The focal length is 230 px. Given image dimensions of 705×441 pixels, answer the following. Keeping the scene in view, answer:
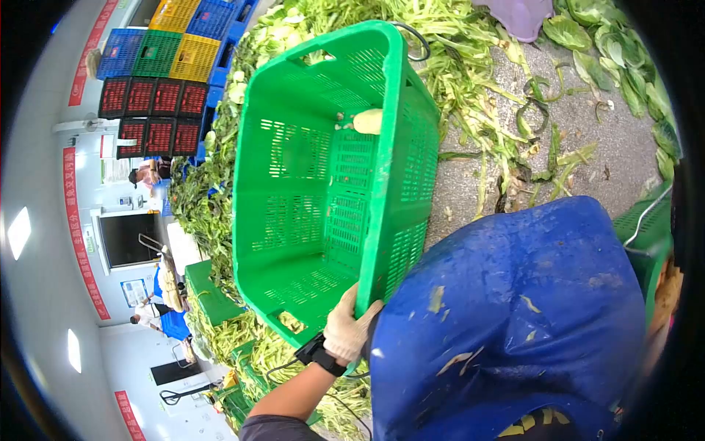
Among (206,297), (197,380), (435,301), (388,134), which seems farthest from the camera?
(197,380)

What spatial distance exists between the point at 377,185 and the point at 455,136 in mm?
403

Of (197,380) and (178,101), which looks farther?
(197,380)

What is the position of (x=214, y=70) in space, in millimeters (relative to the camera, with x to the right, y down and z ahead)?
(-1126, -1255, 1404)

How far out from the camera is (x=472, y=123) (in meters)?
0.504

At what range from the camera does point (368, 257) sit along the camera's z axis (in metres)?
0.320

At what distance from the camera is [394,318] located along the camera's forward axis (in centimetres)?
24.3

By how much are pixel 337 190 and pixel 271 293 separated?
1.393ft

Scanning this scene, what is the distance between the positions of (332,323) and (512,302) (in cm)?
28.6

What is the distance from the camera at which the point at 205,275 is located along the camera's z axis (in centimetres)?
140.8

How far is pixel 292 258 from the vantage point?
78.9cm

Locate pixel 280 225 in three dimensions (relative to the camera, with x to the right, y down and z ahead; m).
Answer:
(-0.217, 0.032, 0.735)

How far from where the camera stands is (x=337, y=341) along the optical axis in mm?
314

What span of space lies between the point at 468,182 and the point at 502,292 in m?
0.354

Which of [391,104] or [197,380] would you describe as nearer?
[391,104]

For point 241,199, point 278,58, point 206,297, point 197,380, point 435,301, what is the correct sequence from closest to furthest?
point 435,301 < point 278,58 < point 241,199 < point 206,297 < point 197,380

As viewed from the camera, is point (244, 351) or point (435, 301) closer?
point (435, 301)

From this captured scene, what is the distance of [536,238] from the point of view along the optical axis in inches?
11.09

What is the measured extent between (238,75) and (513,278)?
4.950ft

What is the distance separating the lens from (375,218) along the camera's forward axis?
31.0cm

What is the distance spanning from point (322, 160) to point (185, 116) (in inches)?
60.11

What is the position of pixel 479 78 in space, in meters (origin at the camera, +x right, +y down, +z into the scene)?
(0.371, -0.381, 0.455)

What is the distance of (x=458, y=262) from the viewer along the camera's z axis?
0.297 m
